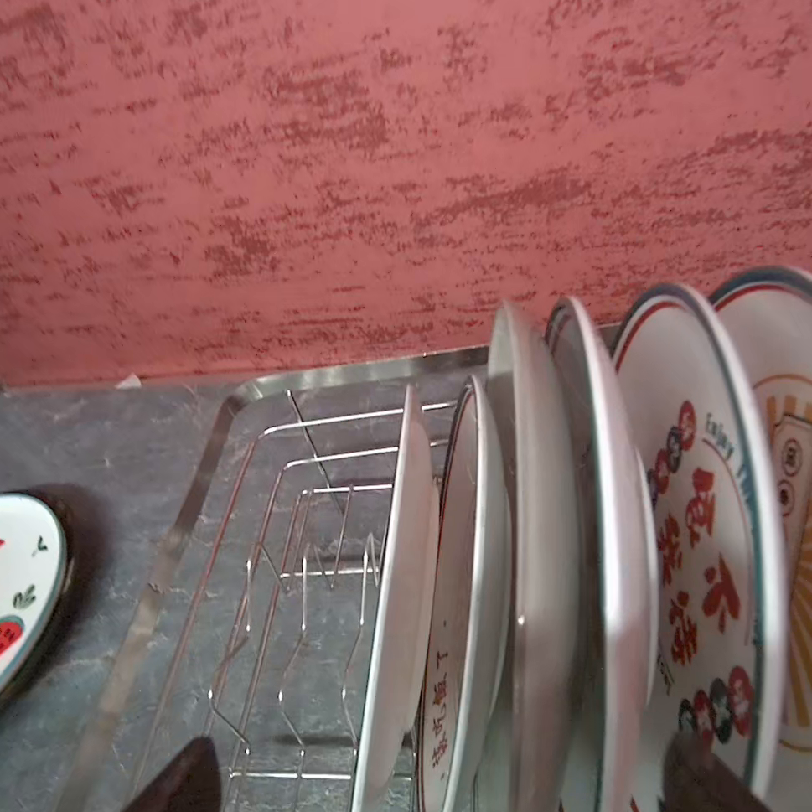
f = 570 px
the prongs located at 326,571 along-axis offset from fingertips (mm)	253
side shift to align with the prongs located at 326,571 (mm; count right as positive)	-69
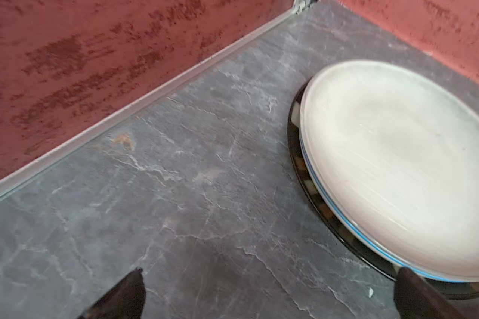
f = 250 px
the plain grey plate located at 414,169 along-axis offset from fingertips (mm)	126
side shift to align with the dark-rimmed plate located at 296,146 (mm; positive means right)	24
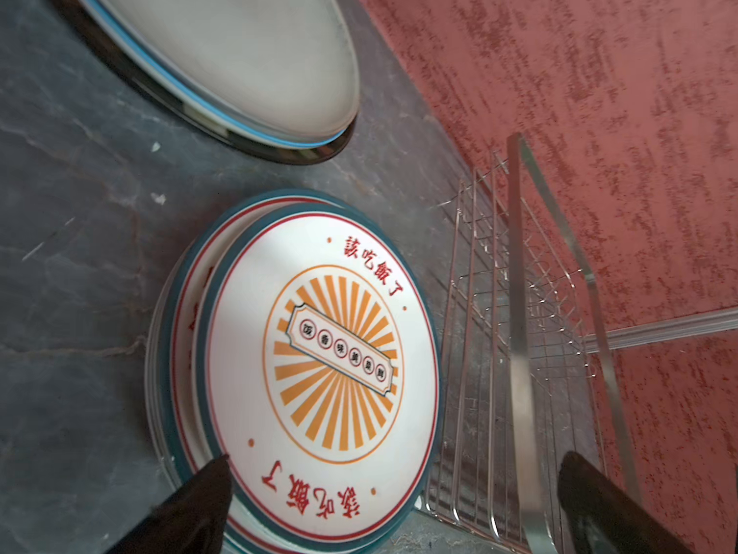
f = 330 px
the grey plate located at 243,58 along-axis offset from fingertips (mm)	193
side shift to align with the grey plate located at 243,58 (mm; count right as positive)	-95
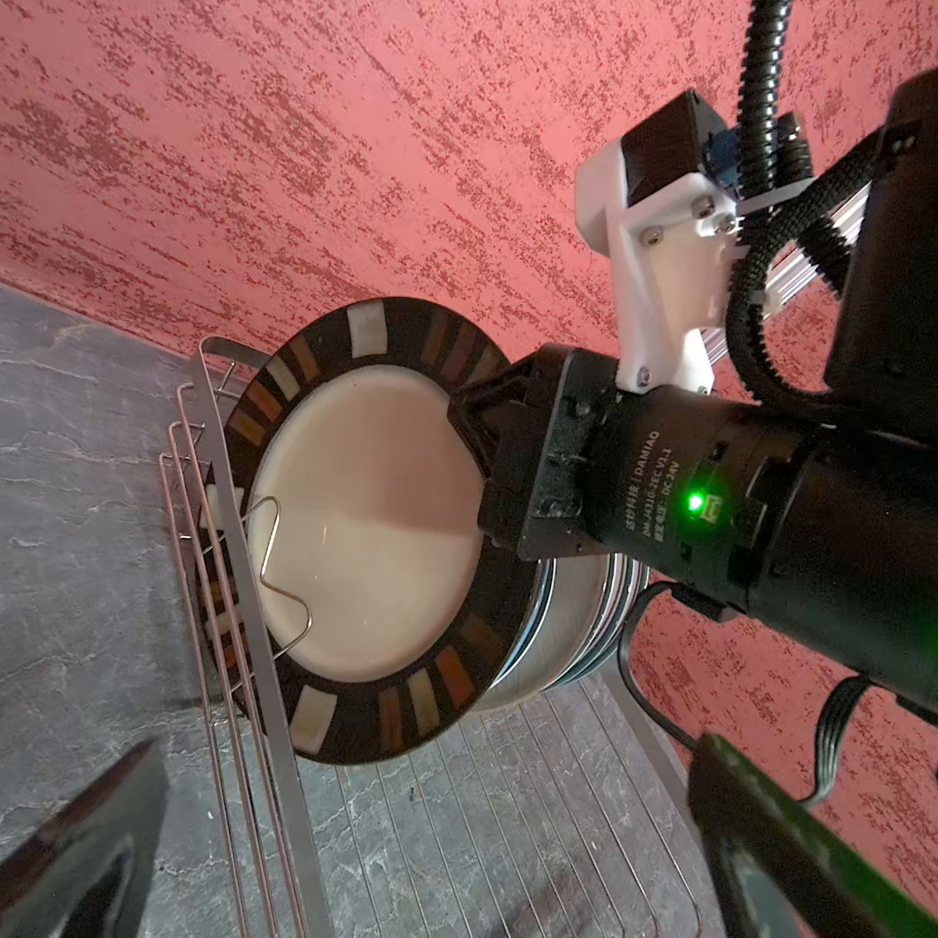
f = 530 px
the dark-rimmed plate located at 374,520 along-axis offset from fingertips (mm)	178
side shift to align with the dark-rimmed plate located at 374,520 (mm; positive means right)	-26
